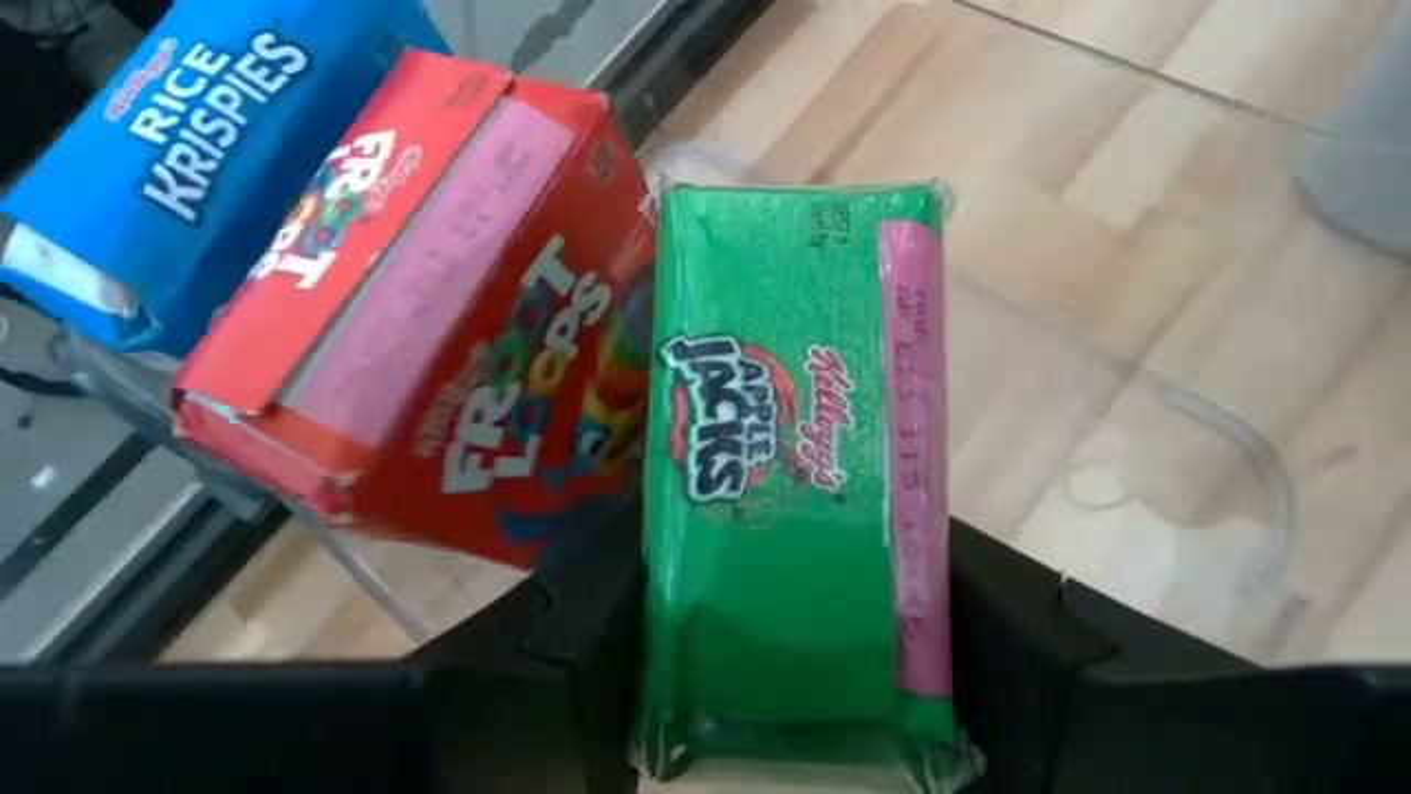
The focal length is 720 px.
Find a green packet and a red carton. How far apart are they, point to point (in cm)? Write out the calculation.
Green packet: pixel (796, 422), depth ≈ 7.7 cm
Red carton: pixel (413, 376), depth ≈ 9.2 cm
Difference in the image plane ≈ 4.8 cm
Depth difference = 9.2 - 7.7 = 1.5 cm
Total distance = √(difference in the image plane² + depth difference²) = √(4.8² + 1.5²) = 5.0 cm
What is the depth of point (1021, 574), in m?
0.075
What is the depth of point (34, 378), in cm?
133.7
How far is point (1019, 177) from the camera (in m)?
0.227
